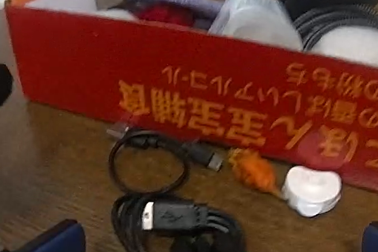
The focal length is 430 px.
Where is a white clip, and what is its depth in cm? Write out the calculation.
Position in the image: (312, 187)
Endpoints: (280, 187), (339, 199)
Size in pixels = √((339 − 280)² + (199 − 187)²) = 60 px
Real size ≈ 2.9 cm
Distance from the camera = focal length × real size / size in pixels = 430 × 2.9 / 60 = 20.8 cm
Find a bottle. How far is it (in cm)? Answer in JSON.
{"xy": [253, 15], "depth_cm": 22.5}
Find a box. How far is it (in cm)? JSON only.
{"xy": [282, 100], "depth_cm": 20.1}
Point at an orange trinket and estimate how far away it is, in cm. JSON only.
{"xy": [253, 167], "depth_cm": 21.2}
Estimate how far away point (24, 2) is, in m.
0.249
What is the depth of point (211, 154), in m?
0.226
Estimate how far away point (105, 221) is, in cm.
19.3
